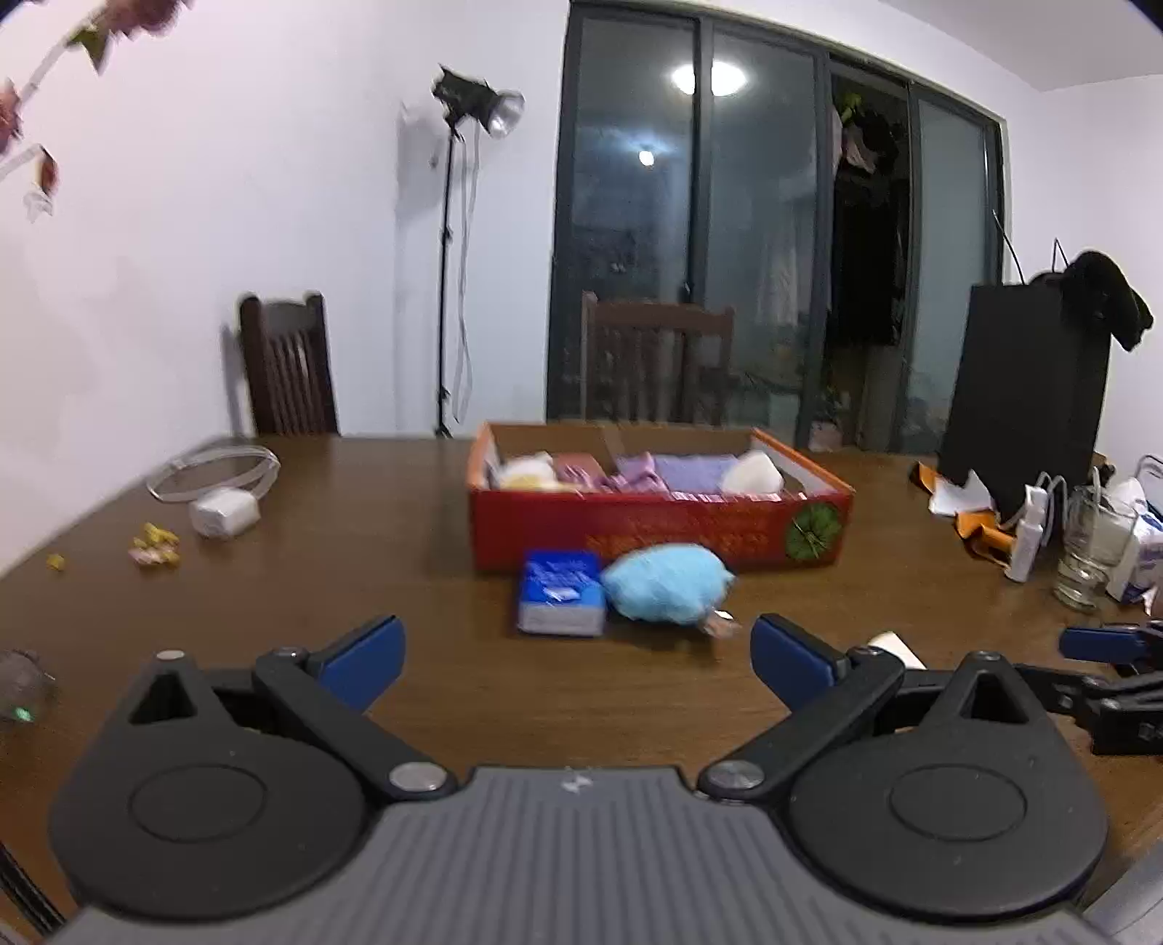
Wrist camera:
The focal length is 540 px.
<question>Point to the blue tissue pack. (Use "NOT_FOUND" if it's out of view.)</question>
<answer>(562, 589)</answer>
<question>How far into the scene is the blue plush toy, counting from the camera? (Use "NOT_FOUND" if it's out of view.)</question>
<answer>Approx. 349 mm</answer>
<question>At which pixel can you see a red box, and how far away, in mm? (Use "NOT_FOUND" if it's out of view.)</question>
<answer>(655, 527), 419 mm</answer>
